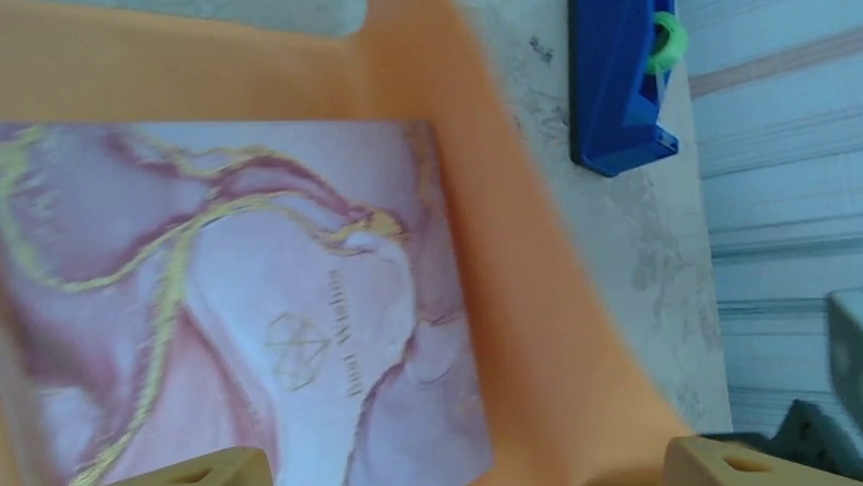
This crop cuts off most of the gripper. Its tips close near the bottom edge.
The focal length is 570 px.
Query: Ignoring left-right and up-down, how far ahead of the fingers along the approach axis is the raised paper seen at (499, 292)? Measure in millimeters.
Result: 126
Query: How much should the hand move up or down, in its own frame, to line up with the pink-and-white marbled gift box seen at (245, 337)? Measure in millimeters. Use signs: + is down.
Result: 22
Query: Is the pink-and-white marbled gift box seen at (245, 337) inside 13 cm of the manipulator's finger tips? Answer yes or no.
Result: yes
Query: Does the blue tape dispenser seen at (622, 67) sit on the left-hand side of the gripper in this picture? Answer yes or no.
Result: no
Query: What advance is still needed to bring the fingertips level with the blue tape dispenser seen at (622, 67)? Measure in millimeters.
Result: 381
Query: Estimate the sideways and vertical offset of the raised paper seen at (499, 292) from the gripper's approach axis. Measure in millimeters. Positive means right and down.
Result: [15, 38]
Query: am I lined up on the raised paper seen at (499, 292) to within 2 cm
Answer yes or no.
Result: no
